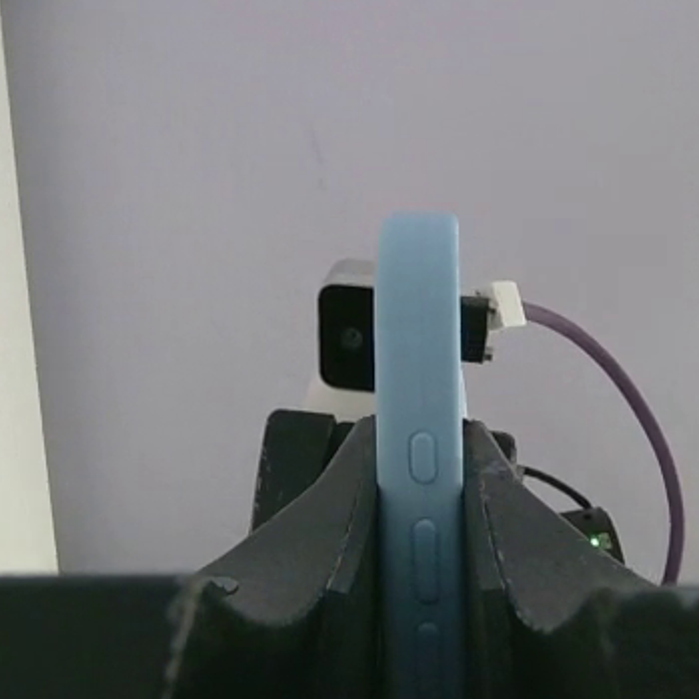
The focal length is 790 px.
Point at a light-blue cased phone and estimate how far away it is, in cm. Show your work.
Position in the image: (415, 281)
Opposite edges: (379, 513), (461, 512)
Apparent size = √((461 - 379)² + (513 - 512)²) = 82 px
Actual size ≈ 1.0 cm
Distance from the camera = focal length × actual size / apparent size = 790 × 1.0 / 82 = 9.6 cm
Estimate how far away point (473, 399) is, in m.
0.828
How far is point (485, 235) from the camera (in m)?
0.827
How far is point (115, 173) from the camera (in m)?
0.798
